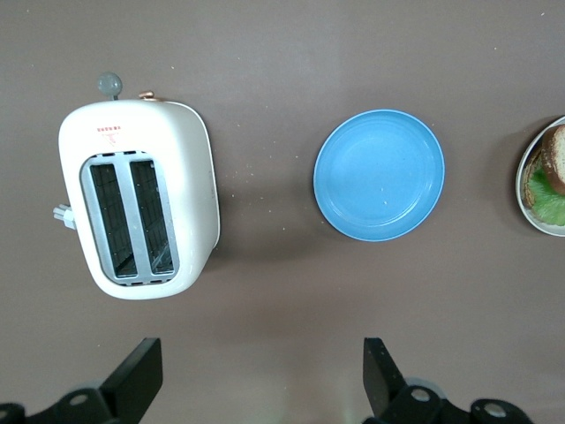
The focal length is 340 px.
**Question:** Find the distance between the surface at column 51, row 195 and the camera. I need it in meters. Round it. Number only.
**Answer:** 0.52

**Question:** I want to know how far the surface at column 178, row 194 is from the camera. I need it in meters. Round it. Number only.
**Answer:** 0.36

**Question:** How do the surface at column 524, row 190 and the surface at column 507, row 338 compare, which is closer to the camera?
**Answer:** surface at column 524, row 190

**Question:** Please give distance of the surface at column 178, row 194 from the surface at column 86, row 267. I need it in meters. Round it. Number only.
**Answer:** 0.30

